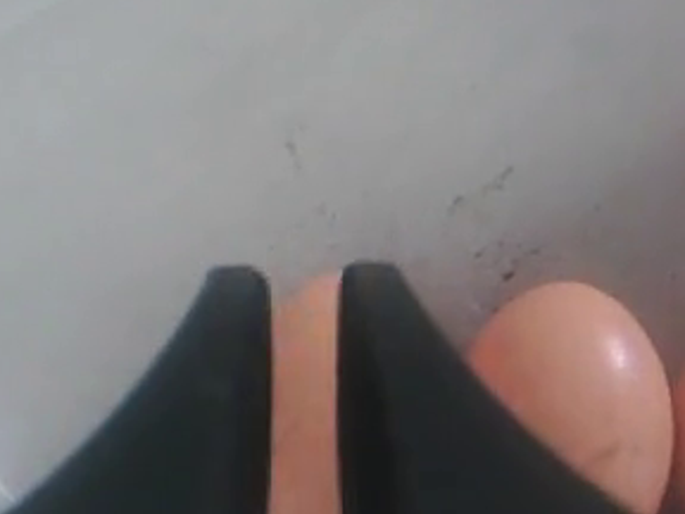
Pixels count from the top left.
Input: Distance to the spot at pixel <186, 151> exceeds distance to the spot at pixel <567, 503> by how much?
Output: 0.182m
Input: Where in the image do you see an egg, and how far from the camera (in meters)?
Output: <569, 377>, 0.226m
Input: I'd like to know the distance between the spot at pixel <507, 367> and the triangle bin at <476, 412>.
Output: I don't see any triangle bin in this image.
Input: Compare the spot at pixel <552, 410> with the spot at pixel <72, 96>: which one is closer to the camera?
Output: the spot at pixel <552, 410>
